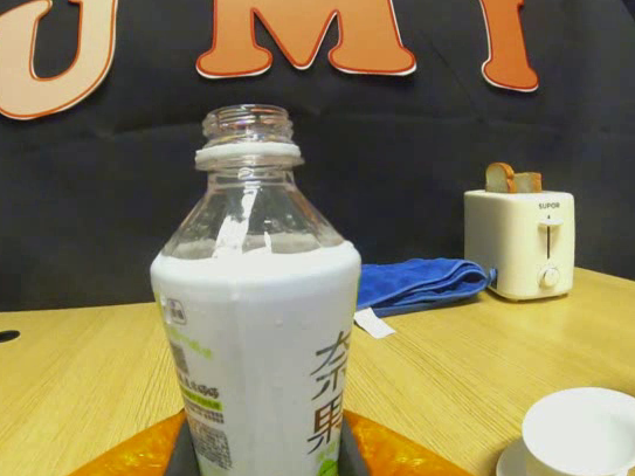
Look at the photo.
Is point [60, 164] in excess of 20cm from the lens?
Yes.
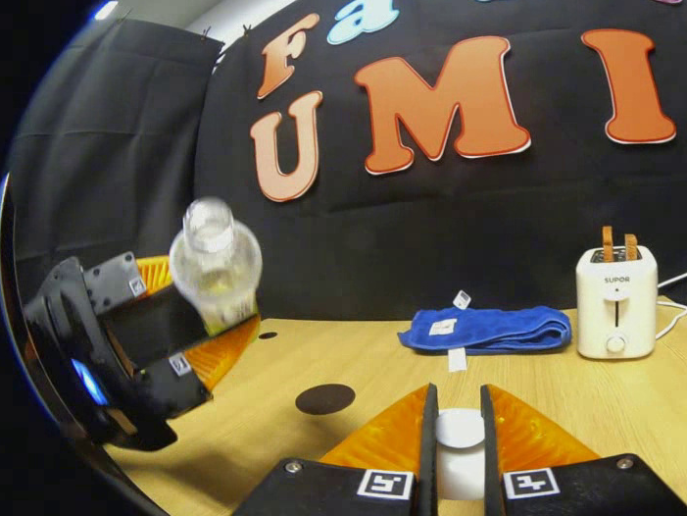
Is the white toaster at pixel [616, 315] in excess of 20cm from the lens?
Yes.
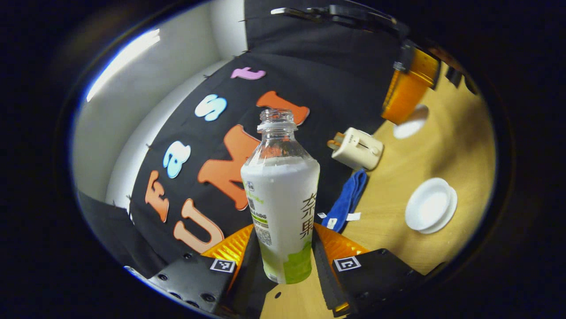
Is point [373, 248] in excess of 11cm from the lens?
Yes.
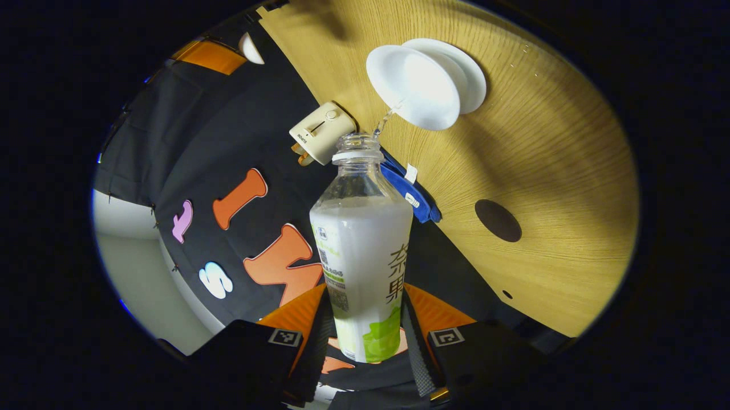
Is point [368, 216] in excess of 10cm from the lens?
No.
